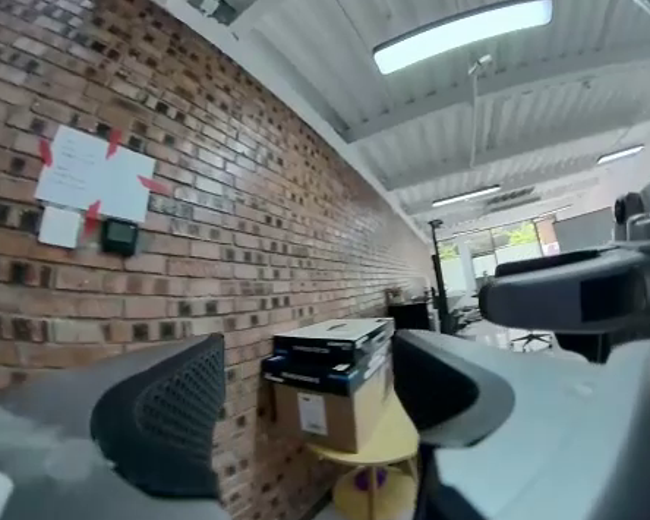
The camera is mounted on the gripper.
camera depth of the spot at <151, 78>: 0.48 m.
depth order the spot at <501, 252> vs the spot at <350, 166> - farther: The spot at <501, 252>.
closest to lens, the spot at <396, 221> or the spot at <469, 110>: The spot at <469, 110>.
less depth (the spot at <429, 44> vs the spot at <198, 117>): The spot at <198, 117>.
